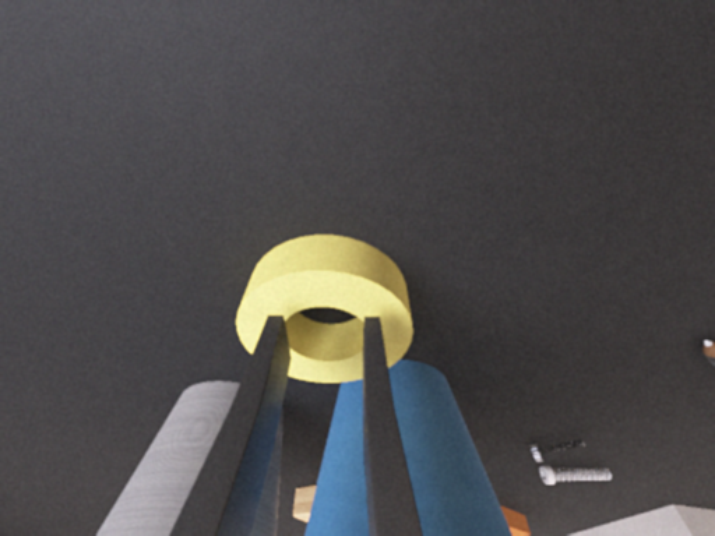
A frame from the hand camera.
The distance from the camera to the spot at pixel (462, 369) comes out to 6.4 inches.
The camera depth at the cup at pixel (429, 454) is 4.7 inches.
In the comparison between the spot at pixel (76, 332) and the bolt at pixel (552, 448), the closer to the camera is the spot at pixel (76, 332).
The spot at pixel (701, 451) appears at a camera distance of 9.0 inches.
distance from the spot at pixel (701, 451) to the bolt at pixel (552, 448) is roughly 4.7 inches
The picture puts the spot at pixel (448, 222) at a depth of 4.2 inches.
The segment joining the cup at pixel (429, 454) and the spot at pixel (448, 222) has a length of 3.4 inches.
From where the picture was taken, the spot at pixel (671, 175) is about 3.8 inches away.
